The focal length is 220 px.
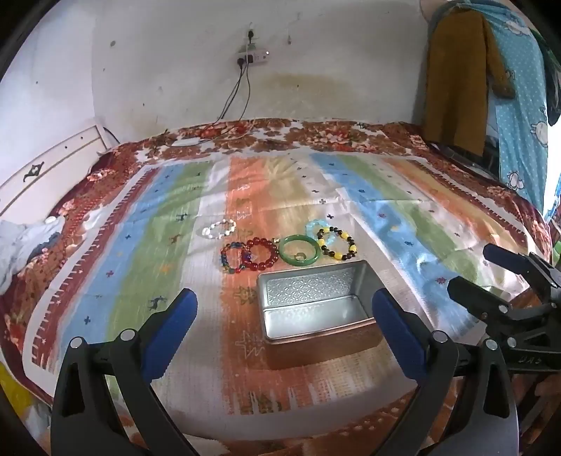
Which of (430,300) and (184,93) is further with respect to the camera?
(184,93)

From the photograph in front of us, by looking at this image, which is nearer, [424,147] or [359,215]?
[359,215]

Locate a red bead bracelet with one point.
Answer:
(261, 253)

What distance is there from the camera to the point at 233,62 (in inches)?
33.31

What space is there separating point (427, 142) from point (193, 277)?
136.6 centimetres

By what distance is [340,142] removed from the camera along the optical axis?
0.98 m

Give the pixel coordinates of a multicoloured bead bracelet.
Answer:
(232, 257)

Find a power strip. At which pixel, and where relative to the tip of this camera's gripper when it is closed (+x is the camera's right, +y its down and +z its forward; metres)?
[252, 56], offset (-0.158, -0.919, 0.685)

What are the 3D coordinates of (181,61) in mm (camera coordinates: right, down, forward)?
(-542, -897, 776)

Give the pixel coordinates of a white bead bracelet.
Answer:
(219, 228)

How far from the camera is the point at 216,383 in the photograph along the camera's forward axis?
18.6 centimetres

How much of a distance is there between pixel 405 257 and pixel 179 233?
0.45 metres

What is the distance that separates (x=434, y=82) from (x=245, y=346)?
1.51 metres

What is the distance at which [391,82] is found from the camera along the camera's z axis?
1007 millimetres

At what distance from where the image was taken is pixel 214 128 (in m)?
1.01

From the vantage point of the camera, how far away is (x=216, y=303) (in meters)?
0.28

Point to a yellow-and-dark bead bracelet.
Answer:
(336, 243)

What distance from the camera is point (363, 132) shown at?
1.06m

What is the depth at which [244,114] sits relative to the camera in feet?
3.42

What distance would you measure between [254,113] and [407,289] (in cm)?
112.0

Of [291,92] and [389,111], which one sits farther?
[389,111]

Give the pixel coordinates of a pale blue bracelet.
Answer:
(317, 228)

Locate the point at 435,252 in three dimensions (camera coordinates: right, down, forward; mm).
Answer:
(321, 44, 375)
